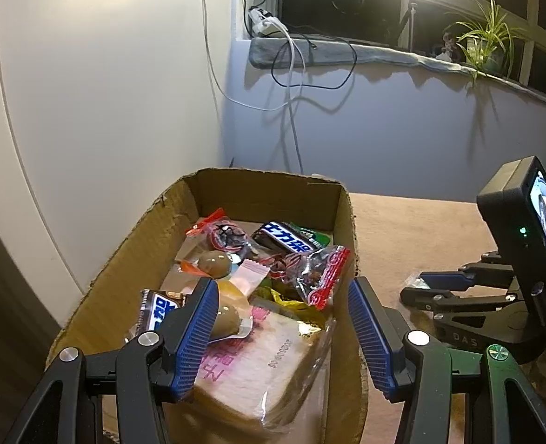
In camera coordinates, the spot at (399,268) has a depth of 267 mm.
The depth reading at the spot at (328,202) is 287 mm.
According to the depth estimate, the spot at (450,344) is 145 mm from the camera.
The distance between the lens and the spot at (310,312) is 178 mm.
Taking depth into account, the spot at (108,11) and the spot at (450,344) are 363 mm apart.
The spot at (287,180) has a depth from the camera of 288 mm.
